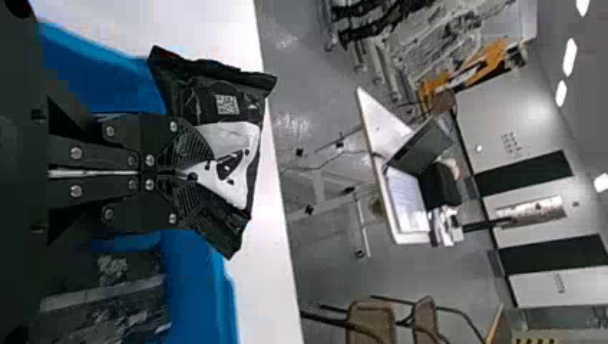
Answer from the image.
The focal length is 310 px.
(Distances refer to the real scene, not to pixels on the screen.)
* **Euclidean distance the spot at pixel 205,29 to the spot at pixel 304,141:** 1.7 m
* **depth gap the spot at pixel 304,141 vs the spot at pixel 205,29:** 1.7 m
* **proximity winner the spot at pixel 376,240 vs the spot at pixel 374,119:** the spot at pixel 374,119
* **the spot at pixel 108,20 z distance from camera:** 0.3 m
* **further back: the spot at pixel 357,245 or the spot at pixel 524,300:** the spot at pixel 524,300
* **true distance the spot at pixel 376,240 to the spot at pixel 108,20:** 2.5 m
